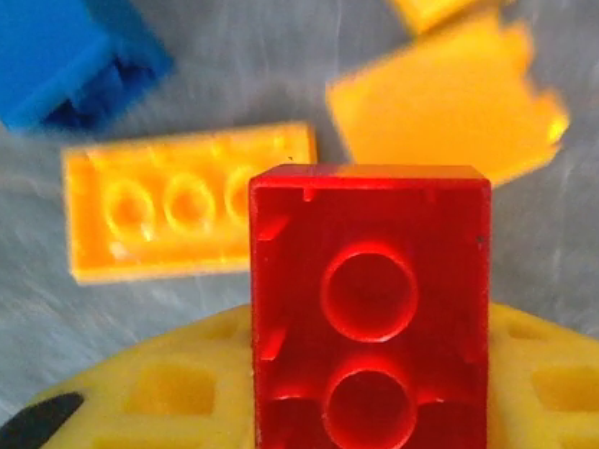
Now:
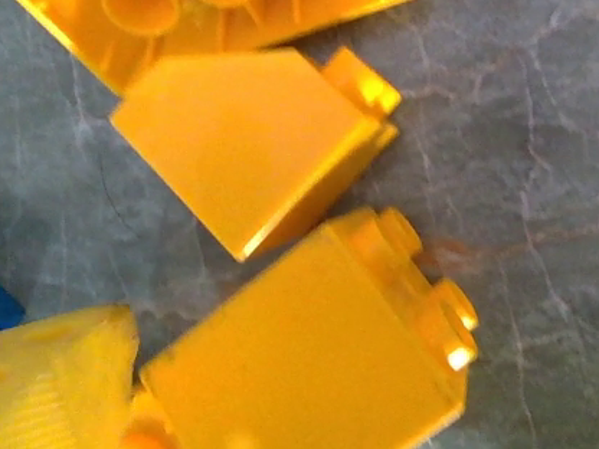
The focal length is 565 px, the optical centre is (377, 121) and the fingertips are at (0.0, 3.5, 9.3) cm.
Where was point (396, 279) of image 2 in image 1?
[527, 73]
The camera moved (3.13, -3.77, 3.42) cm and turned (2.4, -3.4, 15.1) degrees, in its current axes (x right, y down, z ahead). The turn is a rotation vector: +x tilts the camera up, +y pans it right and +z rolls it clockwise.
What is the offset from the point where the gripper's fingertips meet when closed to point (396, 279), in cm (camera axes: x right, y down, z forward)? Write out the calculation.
In image 1: (527, 73)
Lens distortion: small
Corrected for the turn = (527, 73) rotated by (-2.4, 3.4, -15.1) degrees = (547, 54)
Disparity in y = 54 - 279 = -225 px
Pixels from centre = 54 - 121 = -67 px
Depth = (focal length * move down - pixels from centre * move ahead) / disparity = (565 * (-3.77) - (-67) * 3.42) / (-225) = (-2130.05 - (-229.14)) / (-225) = -1900.91 / (-225) = 8.4 cm
Right of the camera = (x - centre x) * depth / focal length = (396 - 377) * 8.4 / 565 = 0.3 cm
Down from the camera = (y - centre y) * depth / focal length = (279 - 121) * 8.4 / 565 = 2.3 cm
From the fingertips = (right, down, depth) - fingertips = (0.3, 2.3, 8.4) - (0.0, 3.5, 9.3) = (0.3, -1.2, -0.9) cm
Between the fingers? maybe
